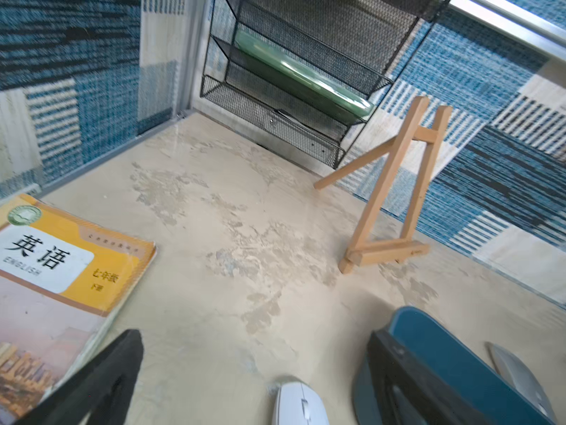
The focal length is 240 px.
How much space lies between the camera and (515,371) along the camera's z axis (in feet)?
1.40

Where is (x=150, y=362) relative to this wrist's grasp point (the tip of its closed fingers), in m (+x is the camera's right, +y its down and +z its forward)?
(-0.117, 0.086, 0.122)

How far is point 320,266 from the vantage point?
1.310 feet

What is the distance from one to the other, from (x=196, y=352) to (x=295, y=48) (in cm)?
52.5

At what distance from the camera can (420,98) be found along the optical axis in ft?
1.15

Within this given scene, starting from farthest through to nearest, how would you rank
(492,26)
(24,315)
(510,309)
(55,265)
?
(510,309) > (492,26) > (55,265) > (24,315)

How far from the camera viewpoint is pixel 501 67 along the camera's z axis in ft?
1.53

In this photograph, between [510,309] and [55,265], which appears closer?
[55,265]

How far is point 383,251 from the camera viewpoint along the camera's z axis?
401 mm

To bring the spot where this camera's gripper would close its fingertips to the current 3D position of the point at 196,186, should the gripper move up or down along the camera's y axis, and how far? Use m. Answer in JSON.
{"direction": "up", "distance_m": 0.091}

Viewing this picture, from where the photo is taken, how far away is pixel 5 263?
0.20 m

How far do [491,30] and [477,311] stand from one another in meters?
0.47

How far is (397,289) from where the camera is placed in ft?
1.44

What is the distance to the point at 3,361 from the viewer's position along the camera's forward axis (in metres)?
0.16

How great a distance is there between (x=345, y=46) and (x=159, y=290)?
0.51 m

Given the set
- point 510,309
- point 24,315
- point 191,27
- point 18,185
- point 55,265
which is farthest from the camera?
point 510,309

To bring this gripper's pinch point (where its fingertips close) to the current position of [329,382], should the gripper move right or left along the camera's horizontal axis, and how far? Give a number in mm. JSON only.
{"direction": "right", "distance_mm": 61}

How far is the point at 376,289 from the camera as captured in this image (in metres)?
0.42

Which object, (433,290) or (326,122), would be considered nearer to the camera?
(433,290)

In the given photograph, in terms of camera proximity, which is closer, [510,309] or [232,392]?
[232,392]

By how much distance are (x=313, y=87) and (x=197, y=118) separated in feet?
0.97

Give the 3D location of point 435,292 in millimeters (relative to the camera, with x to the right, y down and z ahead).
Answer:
(278, 138, 478)

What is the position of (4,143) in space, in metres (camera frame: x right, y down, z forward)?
(-0.344, -0.079, 0.254)

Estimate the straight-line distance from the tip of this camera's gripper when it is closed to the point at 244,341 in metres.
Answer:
0.20

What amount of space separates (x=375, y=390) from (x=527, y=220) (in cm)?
71.5

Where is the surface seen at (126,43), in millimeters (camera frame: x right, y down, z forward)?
(-261, -264, 363)

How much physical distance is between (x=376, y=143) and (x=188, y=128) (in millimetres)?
435
